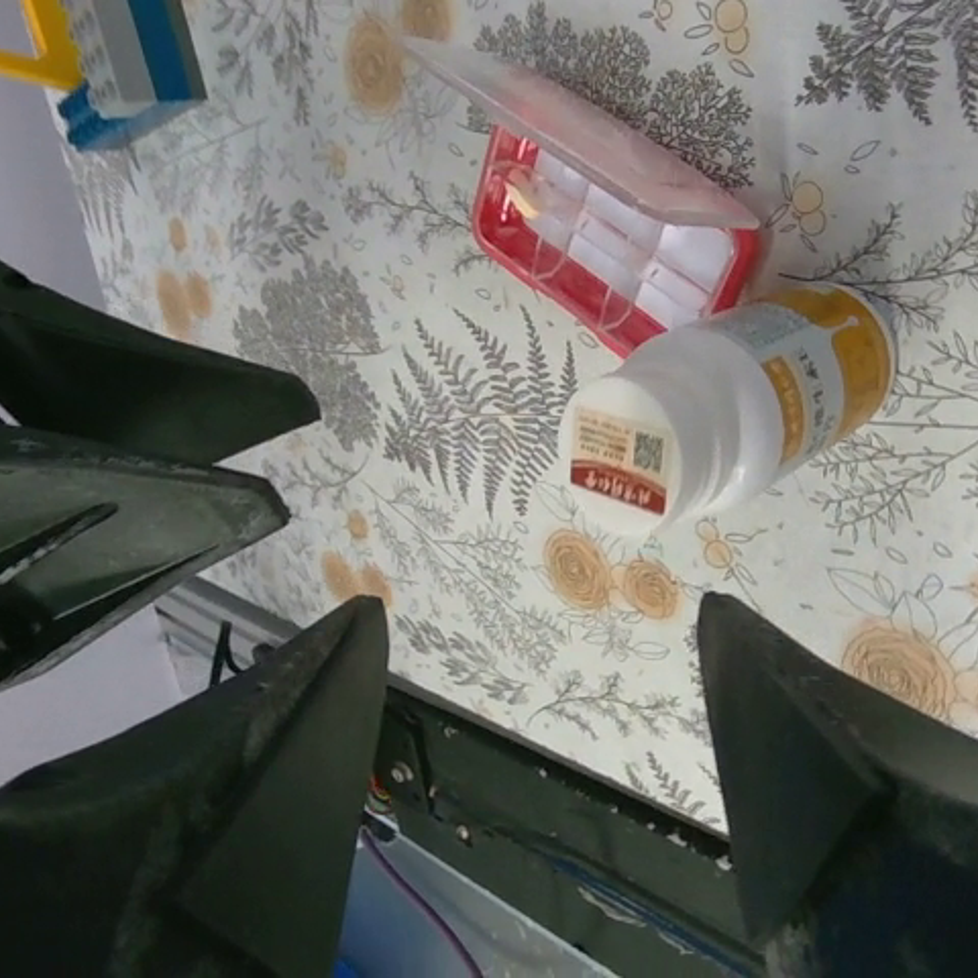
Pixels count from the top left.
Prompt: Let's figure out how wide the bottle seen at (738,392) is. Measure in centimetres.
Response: 4.6

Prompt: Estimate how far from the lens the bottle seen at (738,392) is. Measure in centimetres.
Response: 21.3

